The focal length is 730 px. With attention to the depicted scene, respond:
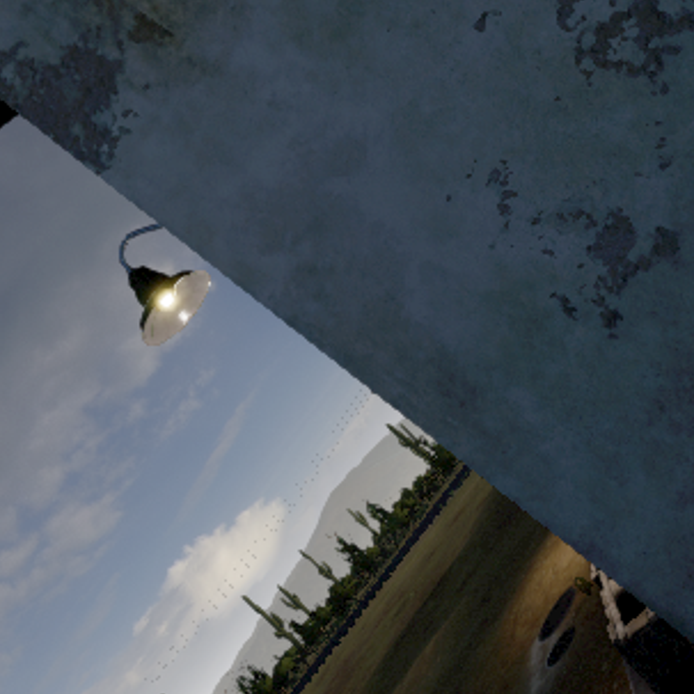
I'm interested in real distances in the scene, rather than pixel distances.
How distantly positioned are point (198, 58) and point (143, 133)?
290 millimetres

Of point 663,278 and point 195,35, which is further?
point 195,35

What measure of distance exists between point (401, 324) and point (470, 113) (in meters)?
0.62

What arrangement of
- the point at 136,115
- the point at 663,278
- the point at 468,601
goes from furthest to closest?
the point at 468,601
the point at 136,115
the point at 663,278

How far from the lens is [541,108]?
2020 millimetres

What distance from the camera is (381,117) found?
2.12 meters

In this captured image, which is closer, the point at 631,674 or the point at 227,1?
the point at 227,1

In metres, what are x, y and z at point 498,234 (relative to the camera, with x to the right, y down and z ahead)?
(0.42, -0.32, 2.05)

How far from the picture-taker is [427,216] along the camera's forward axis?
210 centimetres

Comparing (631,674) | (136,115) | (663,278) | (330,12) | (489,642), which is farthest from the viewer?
(489,642)

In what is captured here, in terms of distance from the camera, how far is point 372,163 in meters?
2.13

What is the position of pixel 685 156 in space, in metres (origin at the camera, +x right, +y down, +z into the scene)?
(0.89, -0.50, 1.94)

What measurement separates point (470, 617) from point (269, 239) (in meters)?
11.7

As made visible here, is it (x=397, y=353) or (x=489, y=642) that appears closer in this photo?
(x=397, y=353)

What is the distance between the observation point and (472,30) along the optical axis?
2.06m

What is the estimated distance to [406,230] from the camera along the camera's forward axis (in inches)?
83.2

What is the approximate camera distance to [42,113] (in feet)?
7.83

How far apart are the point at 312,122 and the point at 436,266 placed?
570 millimetres

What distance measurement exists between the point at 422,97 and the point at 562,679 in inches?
224

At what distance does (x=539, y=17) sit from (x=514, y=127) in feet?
0.99

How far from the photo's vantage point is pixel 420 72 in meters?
2.10

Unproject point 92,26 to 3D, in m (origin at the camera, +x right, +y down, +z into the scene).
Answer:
(-0.82, -1.03, 2.34)

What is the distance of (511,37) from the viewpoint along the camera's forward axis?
203 centimetres
